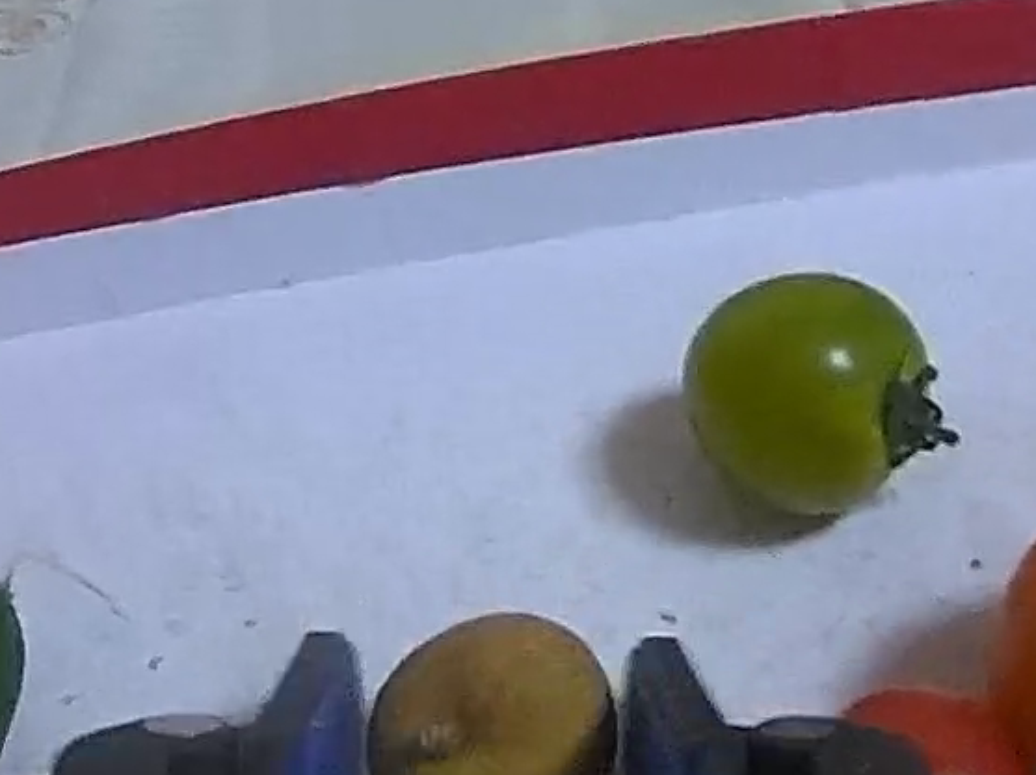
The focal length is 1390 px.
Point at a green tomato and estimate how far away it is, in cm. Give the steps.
Position in the image: (800, 374)
Opposite edges: (709, 456), (912, 324)
Span in the image = √((912 - 709)² + (456 - 324)²) = 242 px
Real span ≈ 3.3 cm
Distance from the camera = focal length × real span / span in the image = 1390 × 3.3 / 242 = 19.0 cm
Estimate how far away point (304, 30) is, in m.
0.369
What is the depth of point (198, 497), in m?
0.219
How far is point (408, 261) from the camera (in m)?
0.258
